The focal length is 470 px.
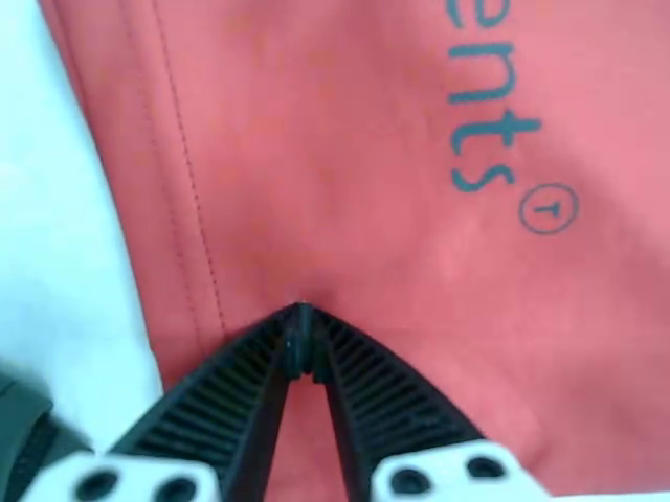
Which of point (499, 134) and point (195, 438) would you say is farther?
point (499, 134)

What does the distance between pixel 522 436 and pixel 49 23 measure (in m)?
0.16

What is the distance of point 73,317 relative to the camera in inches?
5.06

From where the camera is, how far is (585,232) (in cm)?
11.9

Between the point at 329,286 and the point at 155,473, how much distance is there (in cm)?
6.1

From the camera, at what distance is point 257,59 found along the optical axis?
10.8 centimetres

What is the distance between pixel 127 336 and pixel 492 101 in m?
0.11

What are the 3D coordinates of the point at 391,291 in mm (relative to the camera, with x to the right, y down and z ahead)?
(15, 10, 121)

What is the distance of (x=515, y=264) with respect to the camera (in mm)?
120

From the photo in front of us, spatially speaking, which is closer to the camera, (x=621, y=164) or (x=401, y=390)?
(x=401, y=390)

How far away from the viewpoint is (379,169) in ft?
0.38

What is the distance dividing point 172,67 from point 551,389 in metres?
0.13

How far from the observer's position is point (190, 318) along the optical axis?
121 mm

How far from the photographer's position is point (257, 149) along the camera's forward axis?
0.11 m

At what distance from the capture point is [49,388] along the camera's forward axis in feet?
0.44

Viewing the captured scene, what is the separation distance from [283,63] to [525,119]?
58 millimetres

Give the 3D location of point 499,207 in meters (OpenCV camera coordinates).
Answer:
(0.041, -0.011, 0.117)

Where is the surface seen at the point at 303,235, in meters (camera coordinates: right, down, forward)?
(-0.008, -0.004, 0.117)

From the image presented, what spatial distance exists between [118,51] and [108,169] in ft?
0.09

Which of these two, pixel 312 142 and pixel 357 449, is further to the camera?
pixel 312 142

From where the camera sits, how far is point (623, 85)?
11.0 cm
